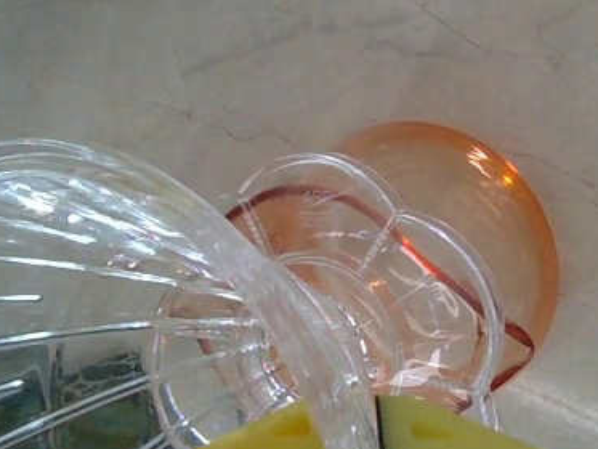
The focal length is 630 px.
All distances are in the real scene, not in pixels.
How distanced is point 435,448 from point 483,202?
0.16m

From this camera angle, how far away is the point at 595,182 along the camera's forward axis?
0.20 metres

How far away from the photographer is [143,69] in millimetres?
291

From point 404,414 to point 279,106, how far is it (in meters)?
0.19

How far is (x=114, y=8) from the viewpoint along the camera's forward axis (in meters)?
0.29

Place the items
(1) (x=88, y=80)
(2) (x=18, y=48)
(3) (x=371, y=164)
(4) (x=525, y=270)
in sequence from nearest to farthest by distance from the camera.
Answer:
1. (4) (x=525, y=270)
2. (3) (x=371, y=164)
3. (1) (x=88, y=80)
4. (2) (x=18, y=48)

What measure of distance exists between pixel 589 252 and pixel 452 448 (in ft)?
0.51

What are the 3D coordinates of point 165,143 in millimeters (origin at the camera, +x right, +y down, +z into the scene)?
(-60, -37, 291)

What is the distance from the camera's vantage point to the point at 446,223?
23.0 centimetres

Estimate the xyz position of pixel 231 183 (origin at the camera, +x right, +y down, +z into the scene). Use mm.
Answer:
(-29, -18, 276)

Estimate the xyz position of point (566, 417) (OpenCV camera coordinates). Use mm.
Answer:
(95, 69, 219)

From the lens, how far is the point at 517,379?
0.742 feet

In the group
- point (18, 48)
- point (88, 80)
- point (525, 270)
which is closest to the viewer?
point (525, 270)

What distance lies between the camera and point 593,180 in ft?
0.67

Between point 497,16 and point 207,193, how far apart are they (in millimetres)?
143

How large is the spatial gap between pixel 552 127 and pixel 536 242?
0.04 meters

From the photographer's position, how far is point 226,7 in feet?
0.87

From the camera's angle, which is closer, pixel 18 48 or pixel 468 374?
pixel 468 374

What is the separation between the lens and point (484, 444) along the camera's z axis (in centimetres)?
7.4

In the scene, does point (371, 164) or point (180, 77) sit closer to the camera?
point (371, 164)

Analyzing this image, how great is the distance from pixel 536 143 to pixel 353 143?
6.9cm

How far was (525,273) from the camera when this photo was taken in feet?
0.72
